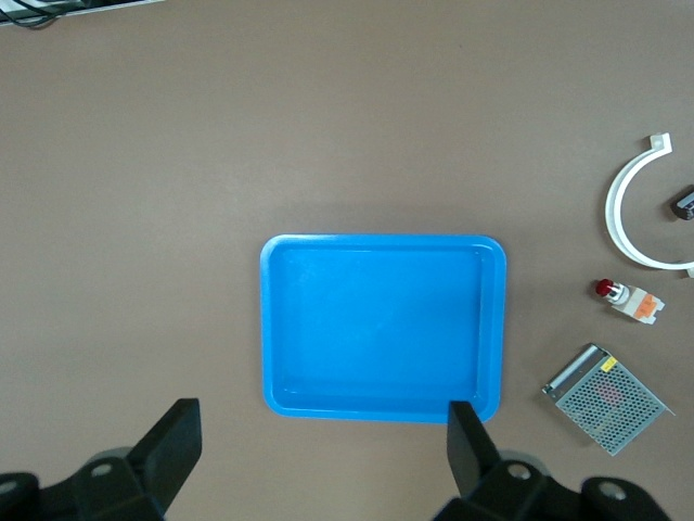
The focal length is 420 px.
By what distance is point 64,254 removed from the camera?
24.94 inches

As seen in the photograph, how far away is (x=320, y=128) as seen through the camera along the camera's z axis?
584 millimetres

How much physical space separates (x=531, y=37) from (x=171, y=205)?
0.548 meters

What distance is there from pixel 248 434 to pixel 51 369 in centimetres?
33.0

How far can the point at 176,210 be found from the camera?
0.613 meters

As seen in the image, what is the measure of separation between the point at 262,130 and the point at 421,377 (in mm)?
419

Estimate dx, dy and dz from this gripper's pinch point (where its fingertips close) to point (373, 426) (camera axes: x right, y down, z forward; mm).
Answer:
(45, 178, 464)

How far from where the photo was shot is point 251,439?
0.645 metres

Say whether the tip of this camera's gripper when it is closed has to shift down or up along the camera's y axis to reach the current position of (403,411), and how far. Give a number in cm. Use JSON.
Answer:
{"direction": "down", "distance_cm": 14.8}

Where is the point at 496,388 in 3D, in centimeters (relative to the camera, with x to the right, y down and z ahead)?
(20.3, 17.1, 58.4)

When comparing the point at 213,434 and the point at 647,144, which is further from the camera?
the point at 213,434

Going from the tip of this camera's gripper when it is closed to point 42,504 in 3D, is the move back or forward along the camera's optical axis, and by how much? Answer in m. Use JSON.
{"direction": "back", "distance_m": 0.066}

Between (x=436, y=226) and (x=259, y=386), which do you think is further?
(x=259, y=386)

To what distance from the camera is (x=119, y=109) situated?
1.975 ft

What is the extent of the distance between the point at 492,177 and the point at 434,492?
0.472m

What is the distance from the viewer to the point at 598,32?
54.3cm

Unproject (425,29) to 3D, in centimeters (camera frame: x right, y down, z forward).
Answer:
(10.1, -31.5, 55.9)

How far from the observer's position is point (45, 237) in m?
0.633

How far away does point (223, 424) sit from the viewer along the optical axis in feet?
2.119

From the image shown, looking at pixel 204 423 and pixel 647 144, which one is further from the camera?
pixel 204 423

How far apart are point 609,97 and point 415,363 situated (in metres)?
0.445

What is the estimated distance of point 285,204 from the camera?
23.61 inches

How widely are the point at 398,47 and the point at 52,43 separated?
494 mm

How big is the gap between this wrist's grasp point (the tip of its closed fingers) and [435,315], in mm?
456

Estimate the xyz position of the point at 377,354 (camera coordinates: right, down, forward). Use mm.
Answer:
(40, 130, 614)
